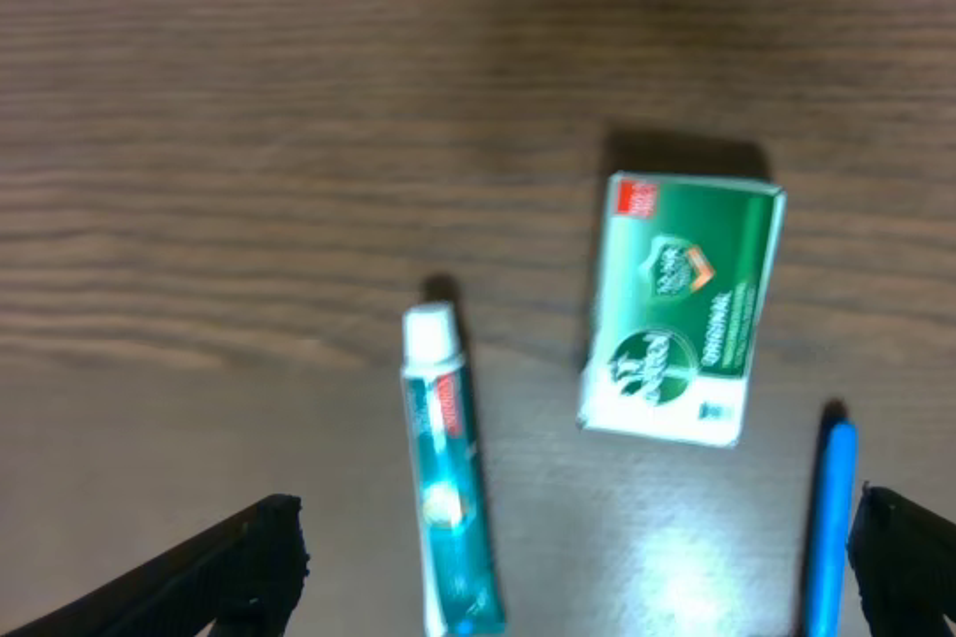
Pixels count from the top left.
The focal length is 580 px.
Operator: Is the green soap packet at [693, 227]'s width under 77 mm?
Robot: Yes
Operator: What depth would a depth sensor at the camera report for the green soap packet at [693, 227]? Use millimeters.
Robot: Roughly 182 mm
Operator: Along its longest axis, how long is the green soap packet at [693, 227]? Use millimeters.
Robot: Roughly 86 mm
